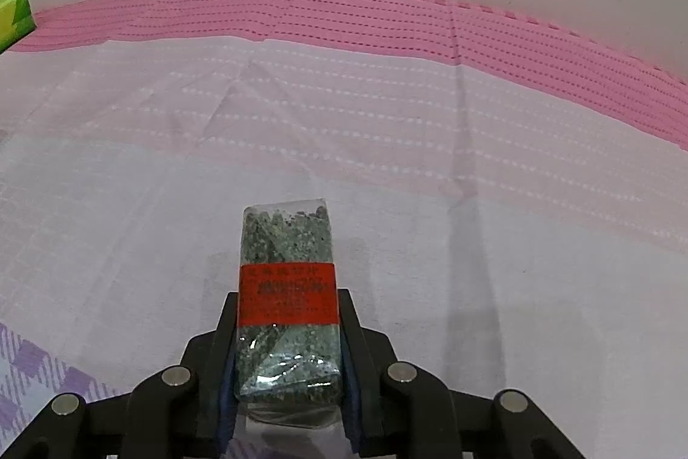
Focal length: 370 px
[INFO] the red label range from camera: 3.9 inches
